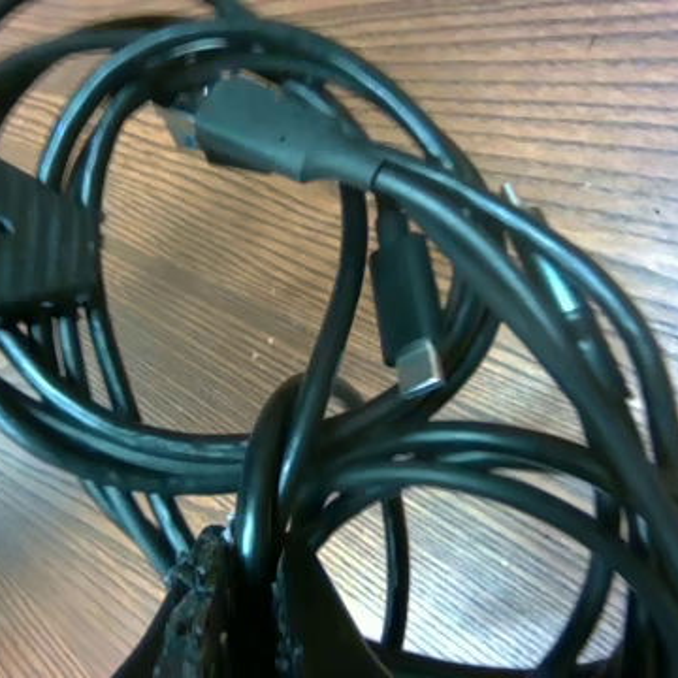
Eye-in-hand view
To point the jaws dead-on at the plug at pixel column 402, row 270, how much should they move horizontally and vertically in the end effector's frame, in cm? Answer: Right: 2.3 cm, up: 3.7 cm.
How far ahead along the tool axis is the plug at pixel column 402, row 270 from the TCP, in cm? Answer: 3.0 cm.
